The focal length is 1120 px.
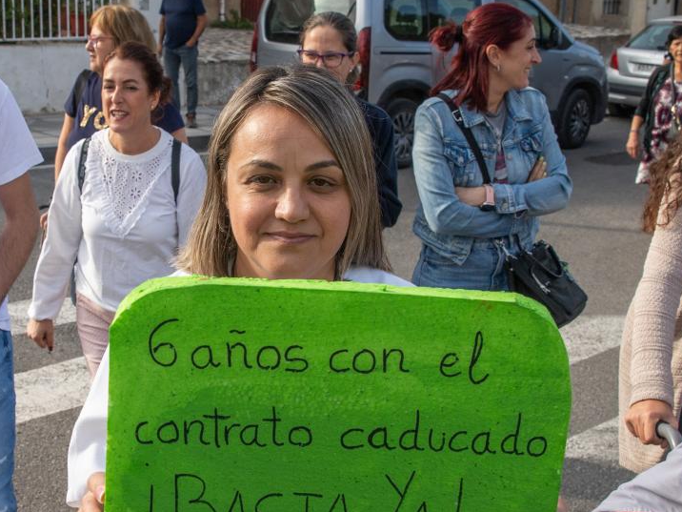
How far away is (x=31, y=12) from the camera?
46.2 feet

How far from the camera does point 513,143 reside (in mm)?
4274

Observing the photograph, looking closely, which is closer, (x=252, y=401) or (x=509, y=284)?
(x=252, y=401)

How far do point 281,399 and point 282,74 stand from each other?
0.59 metres

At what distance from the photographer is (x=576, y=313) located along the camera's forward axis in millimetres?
4170

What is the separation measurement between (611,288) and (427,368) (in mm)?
6657

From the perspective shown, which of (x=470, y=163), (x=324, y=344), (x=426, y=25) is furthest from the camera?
(x=426, y=25)

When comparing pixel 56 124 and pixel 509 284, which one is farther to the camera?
pixel 56 124

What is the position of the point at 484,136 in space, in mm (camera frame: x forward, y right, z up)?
(4234, 528, 437)

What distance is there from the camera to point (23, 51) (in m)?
14.0

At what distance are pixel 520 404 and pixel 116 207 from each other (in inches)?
103

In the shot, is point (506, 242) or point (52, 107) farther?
point (52, 107)

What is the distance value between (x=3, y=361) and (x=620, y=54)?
15.2 metres

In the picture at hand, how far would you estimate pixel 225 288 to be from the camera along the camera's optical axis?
1409mm

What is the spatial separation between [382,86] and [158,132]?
27.1 feet

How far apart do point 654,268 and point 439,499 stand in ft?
6.34

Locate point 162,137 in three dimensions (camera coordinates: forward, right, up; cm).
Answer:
(403, -64, 42)

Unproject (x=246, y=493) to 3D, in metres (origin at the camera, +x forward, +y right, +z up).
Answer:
(1.50, -0.13, -0.32)

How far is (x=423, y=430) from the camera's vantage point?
4.83 feet

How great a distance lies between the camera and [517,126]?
170 inches

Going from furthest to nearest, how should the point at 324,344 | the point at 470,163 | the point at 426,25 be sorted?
1. the point at 426,25
2. the point at 470,163
3. the point at 324,344

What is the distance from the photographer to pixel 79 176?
12.8 ft

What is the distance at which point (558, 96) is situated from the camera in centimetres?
1363
